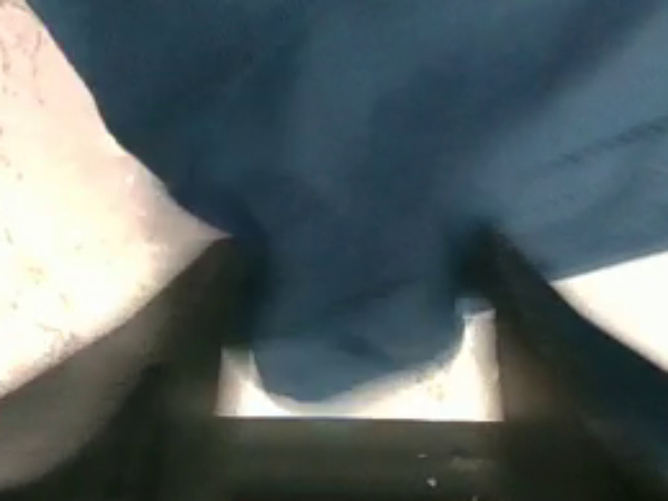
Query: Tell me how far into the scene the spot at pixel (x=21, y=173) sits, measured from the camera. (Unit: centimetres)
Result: That's 14.5 cm.
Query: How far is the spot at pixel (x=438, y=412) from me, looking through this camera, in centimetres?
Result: Around 17.1 cm.
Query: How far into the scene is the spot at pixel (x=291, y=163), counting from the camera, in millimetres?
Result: I'd estimate 142 mm.
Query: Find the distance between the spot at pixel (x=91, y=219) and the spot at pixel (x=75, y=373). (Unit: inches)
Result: Close to 2.2 in.
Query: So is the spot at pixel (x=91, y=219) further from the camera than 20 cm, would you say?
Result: No.
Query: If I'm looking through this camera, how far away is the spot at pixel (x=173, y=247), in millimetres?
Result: The spot at pixel (x=173, y=247) sits about 153 mm away.
